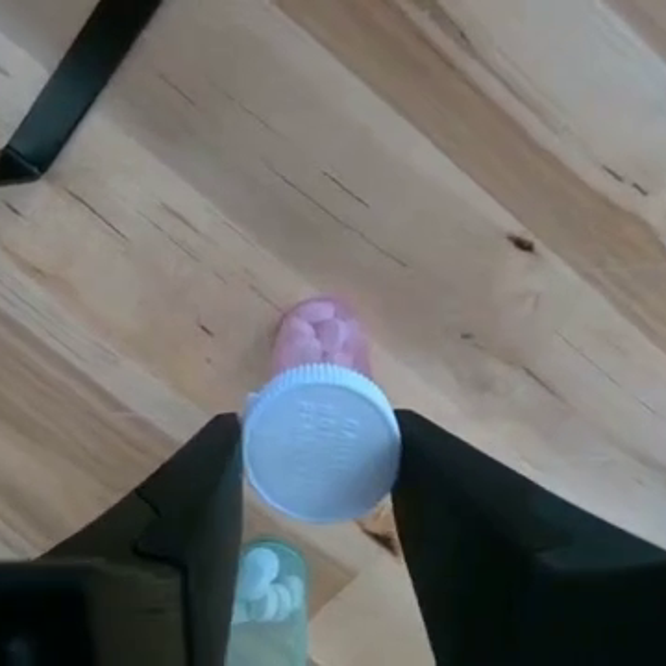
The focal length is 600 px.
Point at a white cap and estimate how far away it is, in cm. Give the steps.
Position in the image: (320, 435)
Opposite edges: (321, 365), (321, 522)
Size in the image = 522 - 365 = 157 px
Actual size ≈ 2.7 cm
Depth = focal length · actual size / size in the image = 600 · 2.7 / 157 = 10.3 cm
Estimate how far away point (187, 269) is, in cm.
15.9
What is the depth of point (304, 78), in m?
0.140
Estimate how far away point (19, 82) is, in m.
0.148
